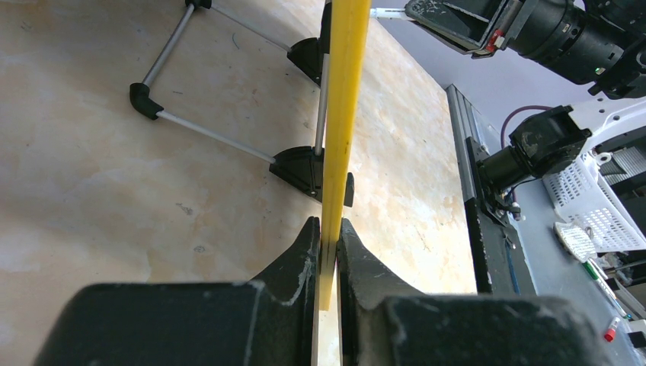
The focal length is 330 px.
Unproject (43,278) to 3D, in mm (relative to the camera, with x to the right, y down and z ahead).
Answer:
(-119, 40, 135)

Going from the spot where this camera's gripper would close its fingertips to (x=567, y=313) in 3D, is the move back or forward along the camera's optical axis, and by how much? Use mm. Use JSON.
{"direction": "back", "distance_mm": 117}

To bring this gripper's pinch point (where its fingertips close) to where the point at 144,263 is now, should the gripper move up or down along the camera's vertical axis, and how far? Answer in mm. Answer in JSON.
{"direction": "down", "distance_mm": 21}

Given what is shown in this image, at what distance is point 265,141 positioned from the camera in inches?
10.40

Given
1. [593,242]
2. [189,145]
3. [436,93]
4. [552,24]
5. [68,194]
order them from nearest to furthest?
[68,194] < [189,145] < [552,24] < [436,93] < [593,242]

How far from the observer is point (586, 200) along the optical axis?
2.631ft

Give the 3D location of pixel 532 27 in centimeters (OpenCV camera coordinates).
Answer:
(19.2, -14.6, 30.6)

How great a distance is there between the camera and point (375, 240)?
0.969 feet

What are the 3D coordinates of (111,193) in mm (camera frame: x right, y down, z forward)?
(-112, 5, 169)

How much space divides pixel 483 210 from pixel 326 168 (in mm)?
470

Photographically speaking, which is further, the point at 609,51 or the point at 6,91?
the point at 609,51

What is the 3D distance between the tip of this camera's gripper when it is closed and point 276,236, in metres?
0.09

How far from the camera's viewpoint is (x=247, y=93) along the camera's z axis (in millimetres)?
278

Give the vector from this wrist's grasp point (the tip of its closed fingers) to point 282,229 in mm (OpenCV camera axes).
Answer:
(-32, 13, 81)

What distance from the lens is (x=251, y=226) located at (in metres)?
0.21

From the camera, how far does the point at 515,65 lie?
0.74 metres

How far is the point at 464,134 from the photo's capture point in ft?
2.15

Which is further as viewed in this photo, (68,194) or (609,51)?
(609,51)

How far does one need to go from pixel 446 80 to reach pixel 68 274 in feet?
2.67

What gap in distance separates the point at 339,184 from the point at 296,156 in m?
0.16

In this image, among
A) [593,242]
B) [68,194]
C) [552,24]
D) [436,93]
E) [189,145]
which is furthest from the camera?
[593,242]

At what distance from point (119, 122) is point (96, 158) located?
0.03 meters

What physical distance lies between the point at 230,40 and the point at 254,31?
0.04 meters

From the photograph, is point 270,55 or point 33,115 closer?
point 33,115

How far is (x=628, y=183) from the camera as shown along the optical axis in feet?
12.33

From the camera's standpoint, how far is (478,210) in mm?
486

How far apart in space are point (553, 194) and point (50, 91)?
1011 mm
